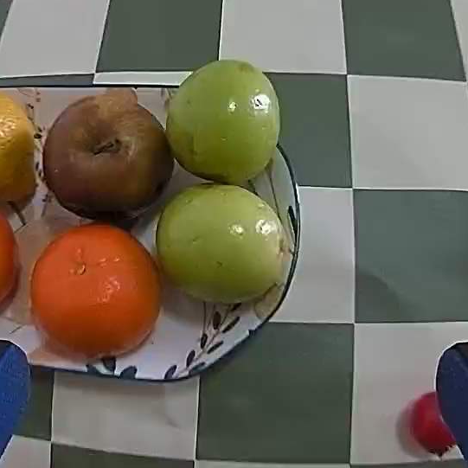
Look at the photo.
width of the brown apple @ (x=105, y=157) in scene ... 6 centimetres
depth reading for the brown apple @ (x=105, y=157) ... 24 centimetres
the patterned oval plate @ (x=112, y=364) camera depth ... 24 centimetres
